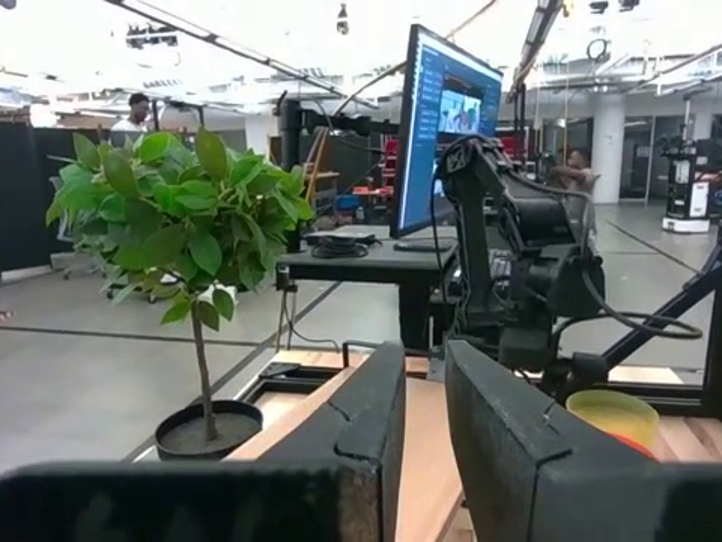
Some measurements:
distance camera to point column 217, row 297 = 0.46 m
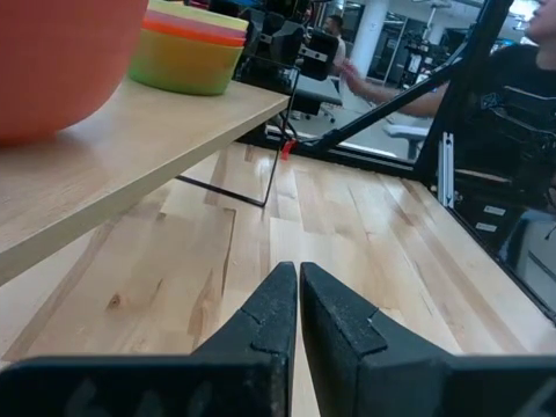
distance camera to point column 251, row 48 = 0.49 m
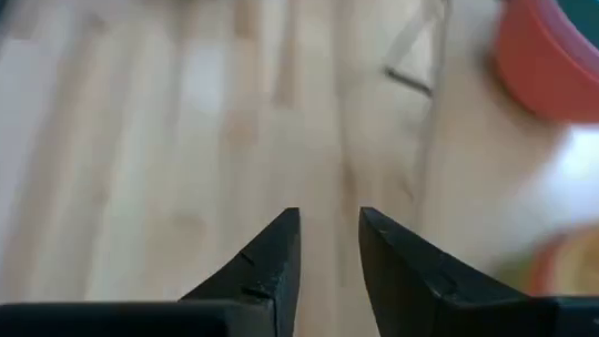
distance camera to point column 40, row 179 = 0.32 m
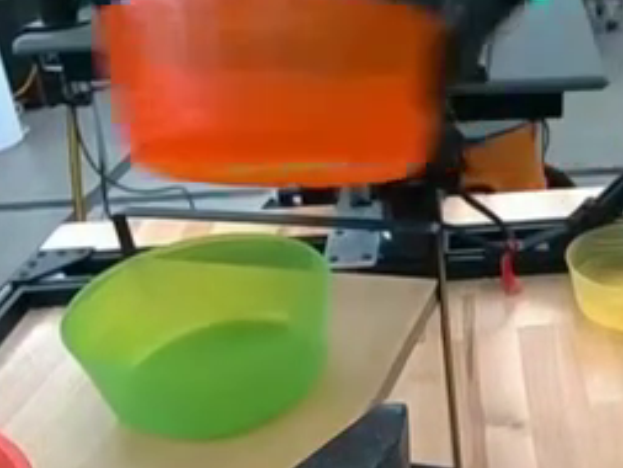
distance camera to point column 304, row 304 = 0.39 m
